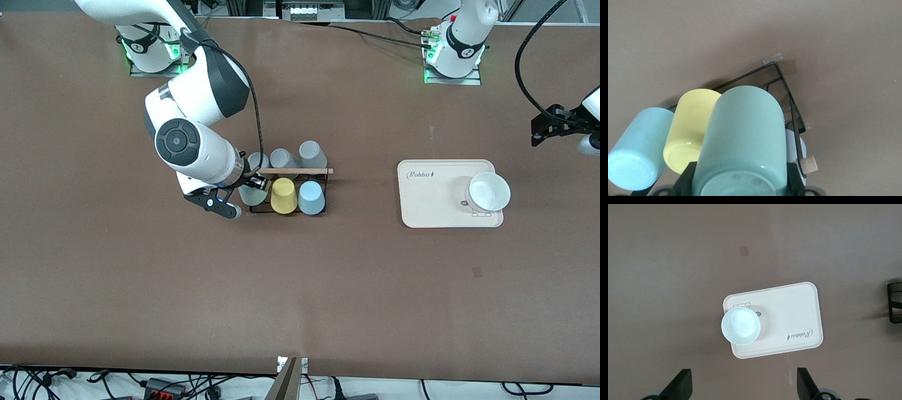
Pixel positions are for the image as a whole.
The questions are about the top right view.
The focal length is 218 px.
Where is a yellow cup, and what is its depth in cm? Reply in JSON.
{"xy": [690, 127], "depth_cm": 22.5}
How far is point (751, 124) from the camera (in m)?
0.15
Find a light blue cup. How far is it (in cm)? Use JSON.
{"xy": [636, 149], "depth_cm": 23.0}
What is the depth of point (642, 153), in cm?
23.0
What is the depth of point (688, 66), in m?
0.35
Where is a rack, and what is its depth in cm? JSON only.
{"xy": [779, 79], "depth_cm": 34.7}
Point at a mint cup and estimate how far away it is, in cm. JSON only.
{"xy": [740, 149], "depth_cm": 12.5}
